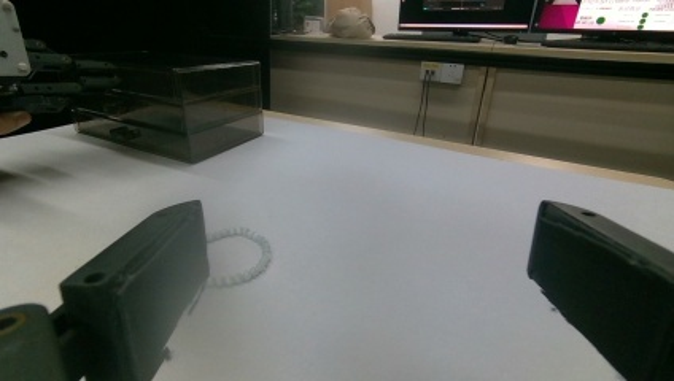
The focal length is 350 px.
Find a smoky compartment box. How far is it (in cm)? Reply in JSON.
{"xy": [178, 111], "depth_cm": 37.1}
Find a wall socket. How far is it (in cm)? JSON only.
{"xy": [445, 72], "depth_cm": 139.5}
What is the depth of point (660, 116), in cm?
118.0
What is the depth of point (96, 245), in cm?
25.2
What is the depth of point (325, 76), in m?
1.648
